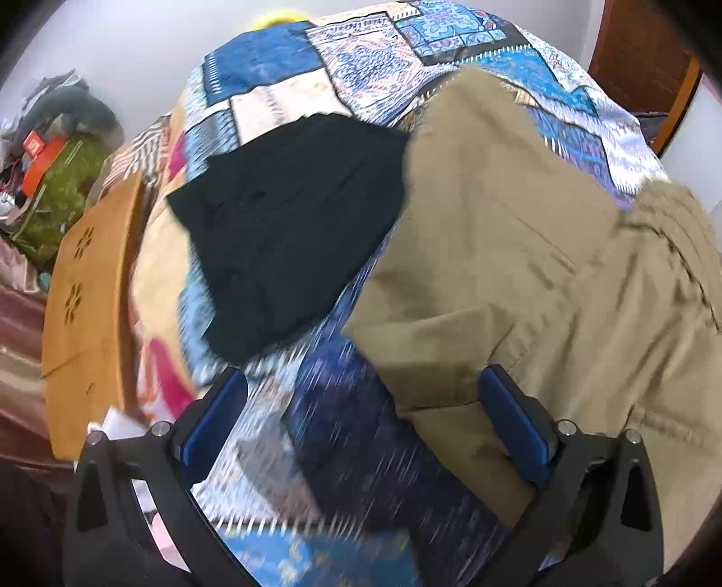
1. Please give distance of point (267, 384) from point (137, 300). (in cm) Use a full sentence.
Between point (267, 384) and point (137, 300), the distance is 18.3 cm.
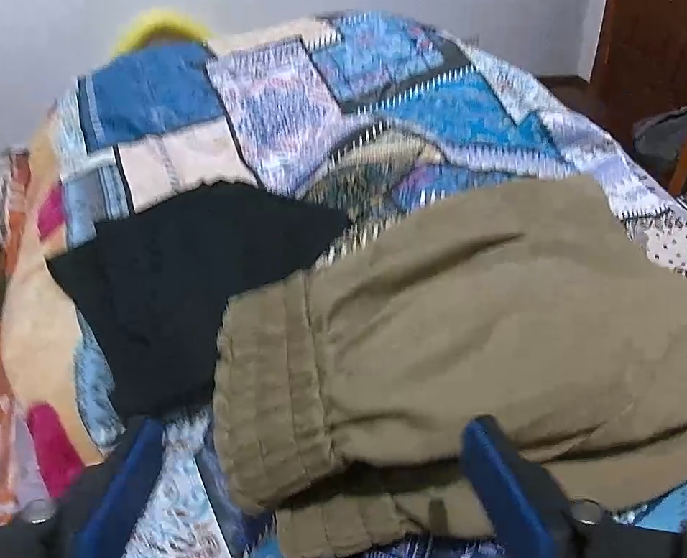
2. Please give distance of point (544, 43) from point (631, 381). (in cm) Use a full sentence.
Between point (544, 43) and point (631, 381), the distance is 231.5 cm.
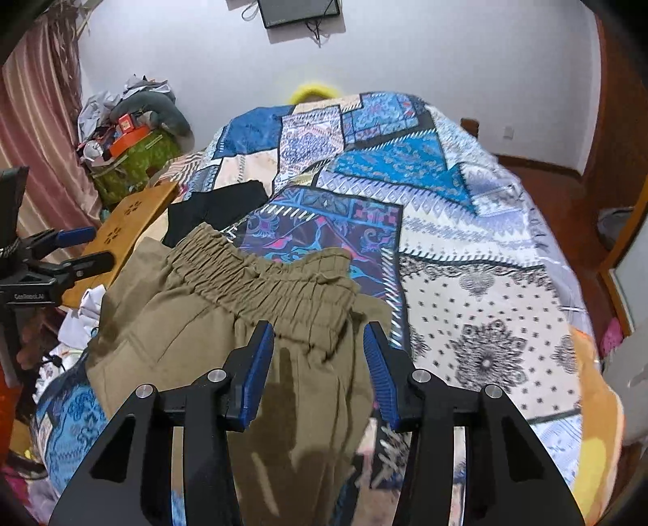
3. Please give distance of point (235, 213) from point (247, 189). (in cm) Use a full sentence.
Between point (235, 213) and point (247, 189), the distance is 9.4 cm.
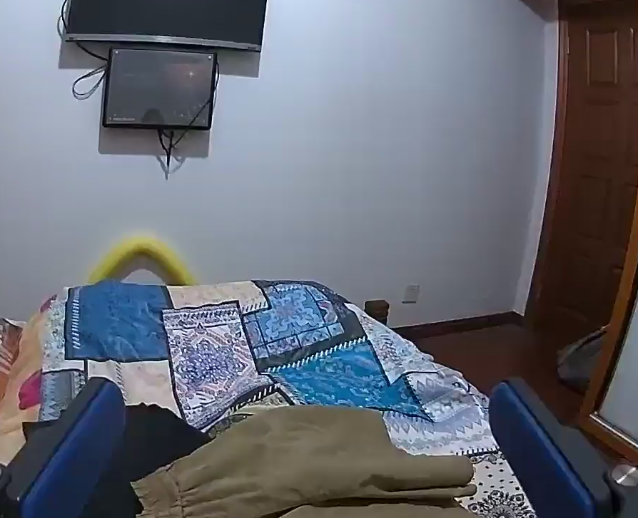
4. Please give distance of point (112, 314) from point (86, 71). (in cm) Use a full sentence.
Between point (112, 314) and point (86, 71), the distance is 102.3 cm.
